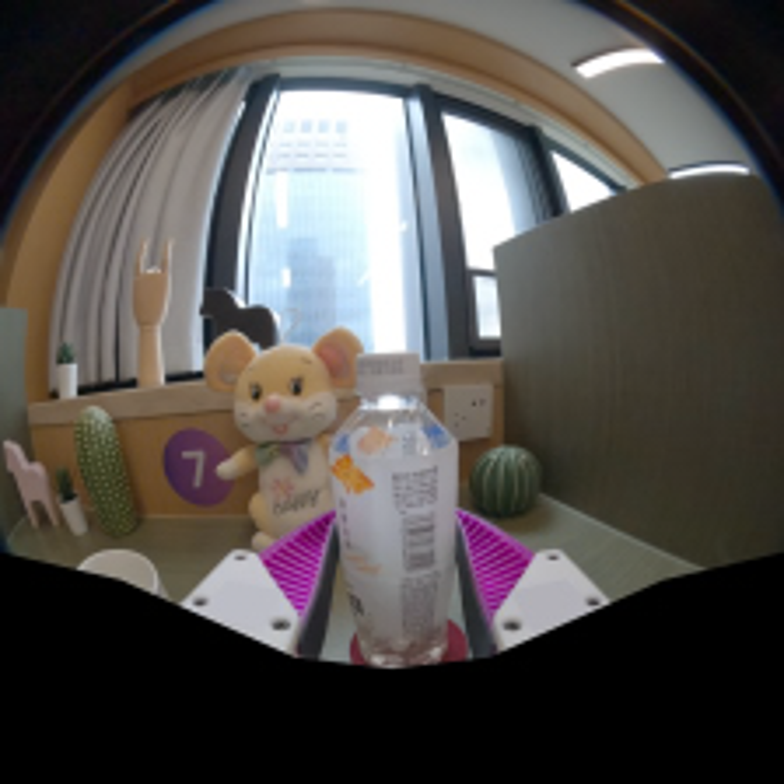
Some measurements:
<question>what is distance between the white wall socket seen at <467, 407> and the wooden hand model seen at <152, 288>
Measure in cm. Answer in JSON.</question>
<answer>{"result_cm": 58.1}</answer>
